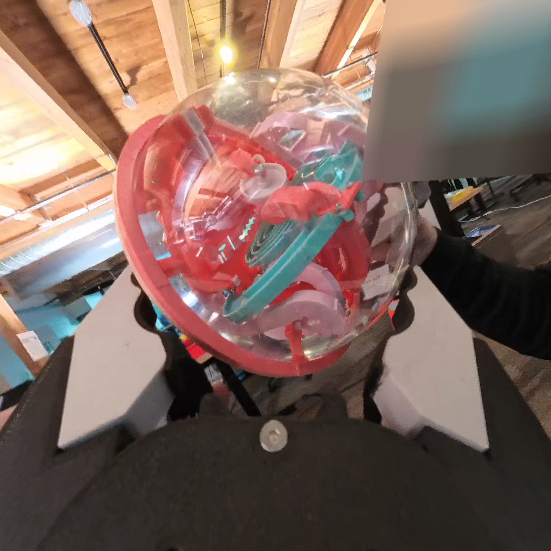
**Tell me the distance between the camera and point (341, 350). [m]**
0.11

**What's the camera depth reading for point (503, 244)? [m]**
1.97

**Which lies at a shorter distance from the camera: point (98, 23) or point (97, 140)?**
point (98, 23)

**Which is farther from the spot the photo was taken from, point (114, 112) or point (92, 217)?**
point (92, 217)

**Let me know the depth of point (518, 476). [m]**
0.05

**Tell me how far it is between point (518, 476) and point (92, 217). [m]**
4.17

**Point (98, 23) and point (503, 244): distance? [m]**
3.86

